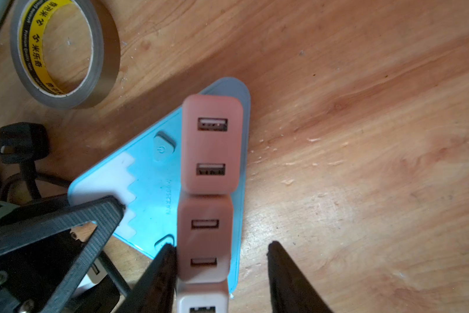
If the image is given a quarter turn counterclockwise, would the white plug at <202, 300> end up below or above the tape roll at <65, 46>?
above
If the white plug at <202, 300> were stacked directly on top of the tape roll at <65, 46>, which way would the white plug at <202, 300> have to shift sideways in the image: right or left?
left
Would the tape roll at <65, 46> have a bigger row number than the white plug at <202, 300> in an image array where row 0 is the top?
no
